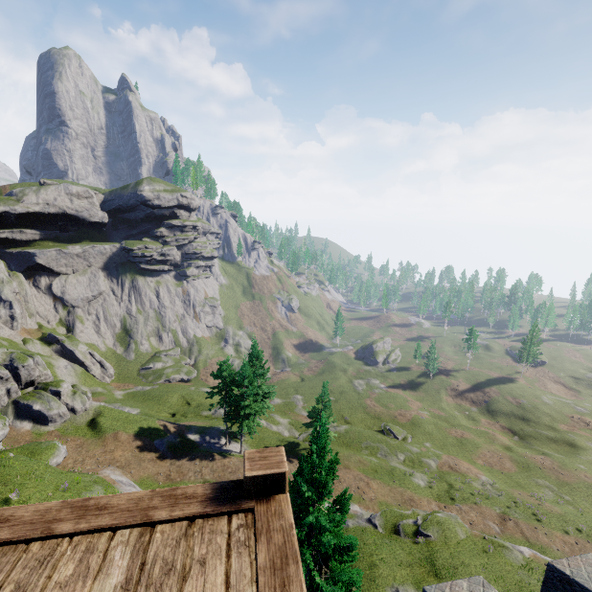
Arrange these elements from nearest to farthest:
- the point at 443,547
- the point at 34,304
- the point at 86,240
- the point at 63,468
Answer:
1. the point at 443,547
2. the point at 63,468
3. the point at 34,304
4. the point at 86,240

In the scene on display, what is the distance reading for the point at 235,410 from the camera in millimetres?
38115

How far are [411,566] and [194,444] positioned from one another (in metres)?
27.1

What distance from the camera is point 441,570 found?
23.0 metres

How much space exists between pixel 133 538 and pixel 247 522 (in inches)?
28.5

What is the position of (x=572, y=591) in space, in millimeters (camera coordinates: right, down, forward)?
(5574, 5960, 6141)

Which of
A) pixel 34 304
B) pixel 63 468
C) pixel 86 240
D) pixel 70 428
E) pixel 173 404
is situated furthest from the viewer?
pixel 86 240

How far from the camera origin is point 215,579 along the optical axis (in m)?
1.77

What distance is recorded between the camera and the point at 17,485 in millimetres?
19614

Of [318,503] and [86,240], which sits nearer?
[318,503]

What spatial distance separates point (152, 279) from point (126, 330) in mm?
14632

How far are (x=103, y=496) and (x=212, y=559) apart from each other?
96 cm

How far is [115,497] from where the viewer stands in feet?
7.31

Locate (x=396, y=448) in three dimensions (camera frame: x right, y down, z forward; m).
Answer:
(15.69, 23.93, 47.88)

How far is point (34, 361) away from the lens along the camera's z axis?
125 feet

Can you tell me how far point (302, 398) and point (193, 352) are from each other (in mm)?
29378

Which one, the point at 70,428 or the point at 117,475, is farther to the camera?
the point at 70,428

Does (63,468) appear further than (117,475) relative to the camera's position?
Yes

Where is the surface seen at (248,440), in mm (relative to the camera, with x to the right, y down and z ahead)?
(-6842, 20887, 44502)

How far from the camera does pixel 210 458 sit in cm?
3706

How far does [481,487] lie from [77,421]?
170 feet

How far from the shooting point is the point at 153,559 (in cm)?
187

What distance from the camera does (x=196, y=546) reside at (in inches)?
76.7
